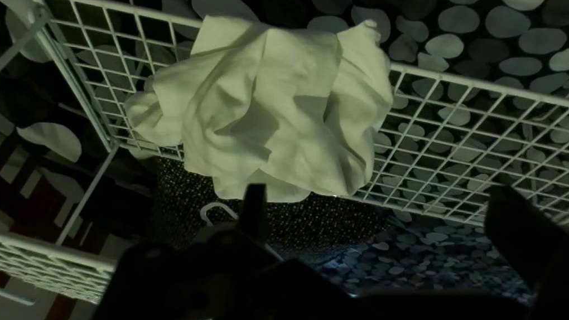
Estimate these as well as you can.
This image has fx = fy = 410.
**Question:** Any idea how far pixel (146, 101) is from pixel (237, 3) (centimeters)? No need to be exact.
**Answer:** about 20 cm

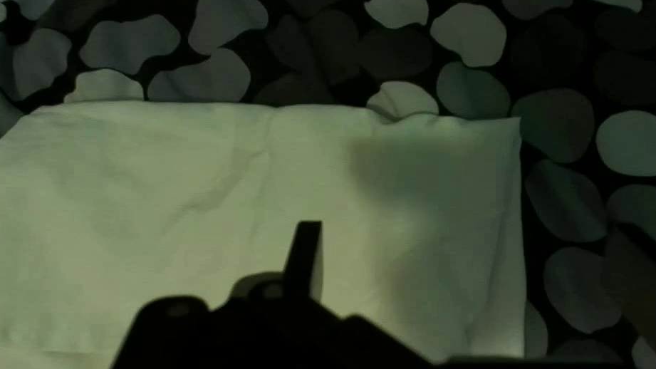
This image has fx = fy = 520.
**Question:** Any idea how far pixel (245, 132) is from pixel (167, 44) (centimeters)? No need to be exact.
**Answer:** about 15 cm

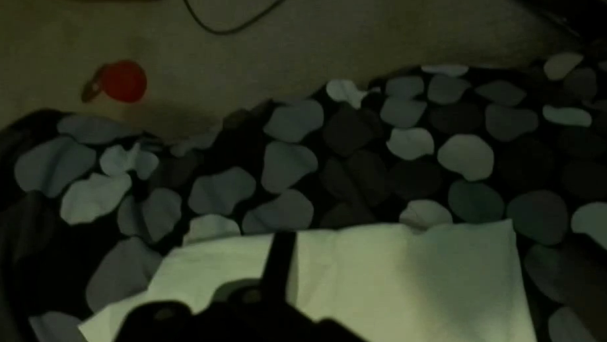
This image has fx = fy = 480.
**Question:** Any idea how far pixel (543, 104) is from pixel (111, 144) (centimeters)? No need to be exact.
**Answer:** about 59 cm

